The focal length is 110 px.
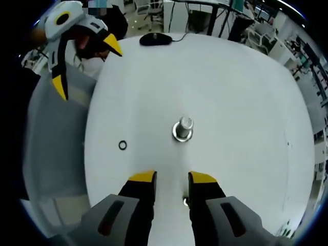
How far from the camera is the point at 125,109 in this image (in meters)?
0.216

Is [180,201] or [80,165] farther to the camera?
[80,165]

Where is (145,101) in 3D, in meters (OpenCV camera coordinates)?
(-0.047, -0.051, 0.221)

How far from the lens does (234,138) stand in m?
0.194

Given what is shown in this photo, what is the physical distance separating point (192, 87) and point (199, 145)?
0.417ft

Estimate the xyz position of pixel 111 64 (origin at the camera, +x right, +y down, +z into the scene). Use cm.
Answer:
(-17.3, -18.7, 26.5)

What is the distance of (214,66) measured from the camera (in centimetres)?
25.5

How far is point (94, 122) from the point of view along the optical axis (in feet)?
0.688

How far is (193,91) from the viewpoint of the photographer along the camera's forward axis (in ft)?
0.746

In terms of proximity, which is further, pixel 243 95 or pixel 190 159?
pixel 243 95

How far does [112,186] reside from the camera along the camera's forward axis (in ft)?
0.554

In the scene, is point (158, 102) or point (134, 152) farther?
point (158, 102)

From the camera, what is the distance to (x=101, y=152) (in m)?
0.189

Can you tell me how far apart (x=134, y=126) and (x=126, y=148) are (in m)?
0.045

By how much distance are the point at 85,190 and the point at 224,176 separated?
1.011 ft

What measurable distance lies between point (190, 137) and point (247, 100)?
197 mm

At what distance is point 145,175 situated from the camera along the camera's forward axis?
0.301 feet
